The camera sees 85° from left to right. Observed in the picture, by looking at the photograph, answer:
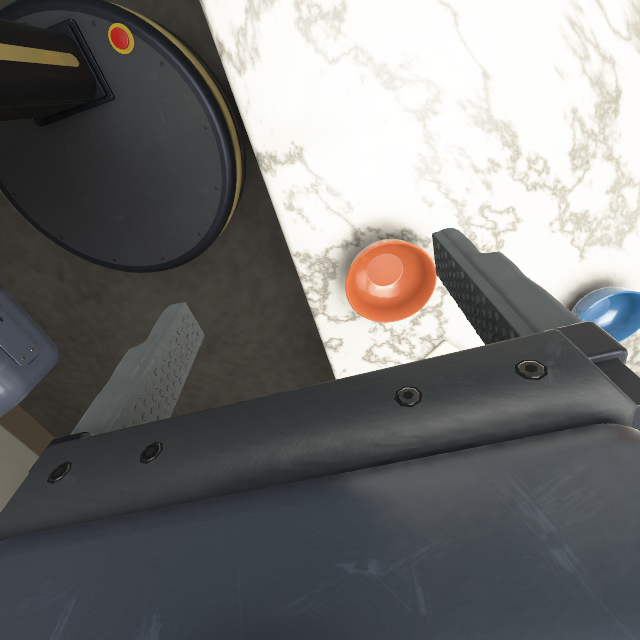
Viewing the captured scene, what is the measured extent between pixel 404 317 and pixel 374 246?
0.09 m

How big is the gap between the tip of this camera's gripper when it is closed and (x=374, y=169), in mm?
236

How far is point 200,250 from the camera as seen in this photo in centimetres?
93.1

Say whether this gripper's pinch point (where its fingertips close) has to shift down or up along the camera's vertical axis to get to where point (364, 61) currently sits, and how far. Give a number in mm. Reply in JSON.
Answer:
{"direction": "up", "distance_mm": 204}

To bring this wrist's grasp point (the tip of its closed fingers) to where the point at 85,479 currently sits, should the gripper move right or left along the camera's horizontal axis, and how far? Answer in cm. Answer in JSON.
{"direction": "left", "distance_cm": 4.0}

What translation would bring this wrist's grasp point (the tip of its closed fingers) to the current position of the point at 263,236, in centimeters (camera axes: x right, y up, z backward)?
(-18.6, 26.8, -101.6)

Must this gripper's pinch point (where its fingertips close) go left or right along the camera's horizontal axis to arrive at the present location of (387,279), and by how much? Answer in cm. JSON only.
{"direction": "right", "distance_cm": 8.3}

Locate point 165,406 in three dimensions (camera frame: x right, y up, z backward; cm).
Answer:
(-5.6, -3.1, -12.4)

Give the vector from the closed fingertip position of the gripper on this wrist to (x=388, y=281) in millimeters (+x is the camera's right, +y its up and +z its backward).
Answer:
(84, 30, -247)

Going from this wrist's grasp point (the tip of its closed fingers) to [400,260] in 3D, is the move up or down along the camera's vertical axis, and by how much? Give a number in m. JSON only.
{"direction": "up", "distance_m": 0.052}

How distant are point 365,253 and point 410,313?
9.1 cm

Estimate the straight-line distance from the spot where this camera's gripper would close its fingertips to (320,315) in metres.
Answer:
0.28

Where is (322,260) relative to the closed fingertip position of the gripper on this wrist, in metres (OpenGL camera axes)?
(0.008, 0.053, -0.238)

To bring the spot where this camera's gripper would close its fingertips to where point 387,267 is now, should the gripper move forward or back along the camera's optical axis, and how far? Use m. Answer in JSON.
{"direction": "forward", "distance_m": 0.237}

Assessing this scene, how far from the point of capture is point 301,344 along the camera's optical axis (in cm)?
143.1

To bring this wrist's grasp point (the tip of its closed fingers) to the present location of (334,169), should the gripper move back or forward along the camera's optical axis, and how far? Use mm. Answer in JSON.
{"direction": "forward", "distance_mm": 185}

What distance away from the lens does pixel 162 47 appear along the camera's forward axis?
0.69 meters

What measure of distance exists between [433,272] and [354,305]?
8.9 centimetres

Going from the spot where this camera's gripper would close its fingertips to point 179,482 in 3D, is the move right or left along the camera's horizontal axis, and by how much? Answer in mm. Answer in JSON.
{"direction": "left", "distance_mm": 19}

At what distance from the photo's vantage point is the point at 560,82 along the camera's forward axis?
0.30m
